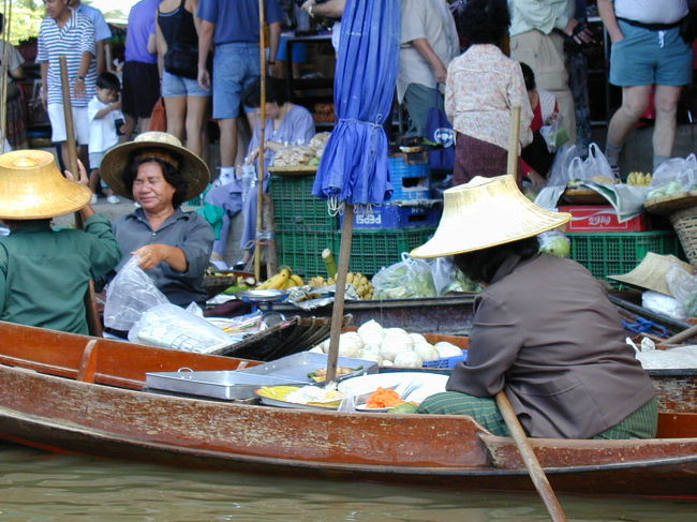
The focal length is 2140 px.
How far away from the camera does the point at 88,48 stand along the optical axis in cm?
2012

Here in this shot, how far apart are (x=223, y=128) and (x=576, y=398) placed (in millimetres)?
11331

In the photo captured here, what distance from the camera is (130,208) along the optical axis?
772 inches

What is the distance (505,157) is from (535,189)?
1317 millimetres

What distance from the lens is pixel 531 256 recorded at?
8047 mm

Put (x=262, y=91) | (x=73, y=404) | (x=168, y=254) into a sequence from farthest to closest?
(x=262, y=91), (x=168, y=254), (x=73, y=404)

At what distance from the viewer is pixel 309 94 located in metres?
21.2

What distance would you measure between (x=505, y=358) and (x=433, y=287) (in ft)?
23.2

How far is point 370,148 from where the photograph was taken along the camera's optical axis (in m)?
9.92

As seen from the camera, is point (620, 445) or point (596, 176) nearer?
point (620, 445)

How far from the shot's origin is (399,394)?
9.39 meters

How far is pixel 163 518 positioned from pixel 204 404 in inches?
26.3

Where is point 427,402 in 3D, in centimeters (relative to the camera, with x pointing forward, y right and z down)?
(854, 31, 57)

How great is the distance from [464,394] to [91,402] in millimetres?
2267

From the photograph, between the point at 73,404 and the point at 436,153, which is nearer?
the point at 73,404

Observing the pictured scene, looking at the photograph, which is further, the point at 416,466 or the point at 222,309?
the point at 222,309

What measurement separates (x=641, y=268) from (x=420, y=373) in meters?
3.91

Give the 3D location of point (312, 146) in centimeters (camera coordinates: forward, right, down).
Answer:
(1686, -28, -90)

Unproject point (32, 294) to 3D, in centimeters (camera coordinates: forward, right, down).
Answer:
(1091, -161, 17)

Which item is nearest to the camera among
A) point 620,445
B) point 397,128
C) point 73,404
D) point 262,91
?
point 620,445

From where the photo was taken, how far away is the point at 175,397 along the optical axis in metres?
9.30

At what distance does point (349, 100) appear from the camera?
9.96m

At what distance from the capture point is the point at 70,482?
955 centimetres
